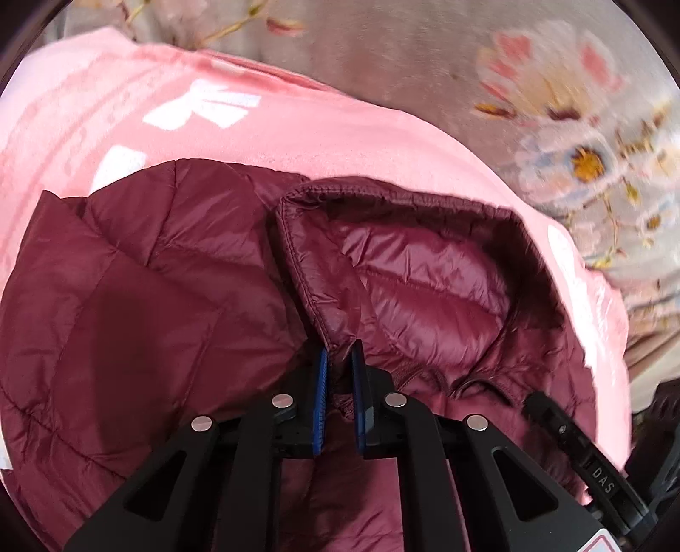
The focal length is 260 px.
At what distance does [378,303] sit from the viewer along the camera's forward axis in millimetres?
155

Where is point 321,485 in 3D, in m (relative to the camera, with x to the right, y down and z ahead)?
(-0.009, 0.084, 0.087)

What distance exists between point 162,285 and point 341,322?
0.275 ft

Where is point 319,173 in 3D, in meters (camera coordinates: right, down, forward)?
(-0.017, -0.085, 0.185)

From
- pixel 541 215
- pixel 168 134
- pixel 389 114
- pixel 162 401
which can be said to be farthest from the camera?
pixel 541 215

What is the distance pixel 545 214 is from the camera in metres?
0.371

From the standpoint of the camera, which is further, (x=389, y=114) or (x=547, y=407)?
(x=389, y=114)

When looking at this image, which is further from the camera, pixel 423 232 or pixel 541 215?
pixel 541 215

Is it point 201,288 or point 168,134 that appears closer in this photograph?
point 201,288

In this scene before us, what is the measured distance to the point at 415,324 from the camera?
0.157m

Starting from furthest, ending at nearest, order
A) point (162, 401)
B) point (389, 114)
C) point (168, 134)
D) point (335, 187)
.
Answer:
point (389, 114), point (168, 134), point (335, 187), point (162, 401)

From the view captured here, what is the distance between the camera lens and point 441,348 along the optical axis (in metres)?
0.157

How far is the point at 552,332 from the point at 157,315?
268 mm

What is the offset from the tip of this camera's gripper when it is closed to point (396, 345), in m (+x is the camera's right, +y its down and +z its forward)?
(0.033, 0.001, 0.019)

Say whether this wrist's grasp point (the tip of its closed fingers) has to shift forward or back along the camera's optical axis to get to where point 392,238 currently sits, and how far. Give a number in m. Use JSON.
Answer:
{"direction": "forward", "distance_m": 0.044}

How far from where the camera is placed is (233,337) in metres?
0.104

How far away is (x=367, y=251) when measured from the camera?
6.57 inches

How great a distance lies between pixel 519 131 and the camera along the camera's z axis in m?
0.241

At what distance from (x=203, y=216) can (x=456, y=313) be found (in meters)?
0.170

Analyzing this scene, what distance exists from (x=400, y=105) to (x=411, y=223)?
19.9 centimetres

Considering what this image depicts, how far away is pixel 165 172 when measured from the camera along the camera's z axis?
117 millimetres

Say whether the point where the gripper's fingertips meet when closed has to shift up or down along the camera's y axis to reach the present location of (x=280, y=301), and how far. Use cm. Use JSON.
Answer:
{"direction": "up", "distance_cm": 2.7}

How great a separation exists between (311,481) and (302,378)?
4.9 centimetres

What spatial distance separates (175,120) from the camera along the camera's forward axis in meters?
0.156

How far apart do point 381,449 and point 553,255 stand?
0.448 meters

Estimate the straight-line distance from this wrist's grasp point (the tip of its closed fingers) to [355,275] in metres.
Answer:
0.043

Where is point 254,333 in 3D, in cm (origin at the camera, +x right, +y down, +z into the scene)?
(-3.8, 2.1, 11.0)
